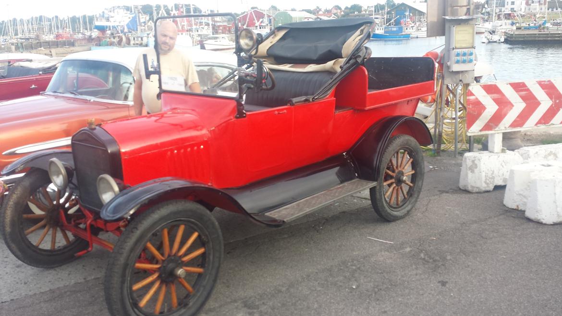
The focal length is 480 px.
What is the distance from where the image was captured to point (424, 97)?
527 centimetres

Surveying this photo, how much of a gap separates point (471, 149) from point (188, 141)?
15.3 feet

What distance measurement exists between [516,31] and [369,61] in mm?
55269

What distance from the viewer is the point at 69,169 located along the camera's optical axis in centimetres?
353

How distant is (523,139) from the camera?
25.0 ft

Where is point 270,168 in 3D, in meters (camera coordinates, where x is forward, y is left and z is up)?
(3.88, 0.08, -0.08)

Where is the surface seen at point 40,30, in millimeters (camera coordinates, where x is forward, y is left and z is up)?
(61969, 31009, 16355)

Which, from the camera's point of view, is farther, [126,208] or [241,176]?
[241,176]

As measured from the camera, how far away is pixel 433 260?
379cm

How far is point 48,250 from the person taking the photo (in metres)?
3.78

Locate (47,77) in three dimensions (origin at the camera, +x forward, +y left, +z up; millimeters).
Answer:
(8125, 3936, 1358)

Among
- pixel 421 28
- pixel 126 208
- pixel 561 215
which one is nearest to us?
pixel 126 208

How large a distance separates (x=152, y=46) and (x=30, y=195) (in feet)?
5.50

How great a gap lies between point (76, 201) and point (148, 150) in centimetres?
91

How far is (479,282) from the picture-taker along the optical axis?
11.3 feet

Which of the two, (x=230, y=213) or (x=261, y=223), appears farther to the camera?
(x=230, y=213)

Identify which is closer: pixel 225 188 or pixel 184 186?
pixel 184 186

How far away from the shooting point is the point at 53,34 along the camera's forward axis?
62.0 m

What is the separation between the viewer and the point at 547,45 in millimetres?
47531

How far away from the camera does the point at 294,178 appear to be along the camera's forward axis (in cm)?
407

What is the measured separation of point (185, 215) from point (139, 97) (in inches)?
96.8

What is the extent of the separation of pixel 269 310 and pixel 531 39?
5504 centimetres

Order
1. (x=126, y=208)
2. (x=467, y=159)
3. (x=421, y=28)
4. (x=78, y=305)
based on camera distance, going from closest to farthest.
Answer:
(x=126, y=208), (x=78, y=305), (x=467, y=159), (x=421, y=28)
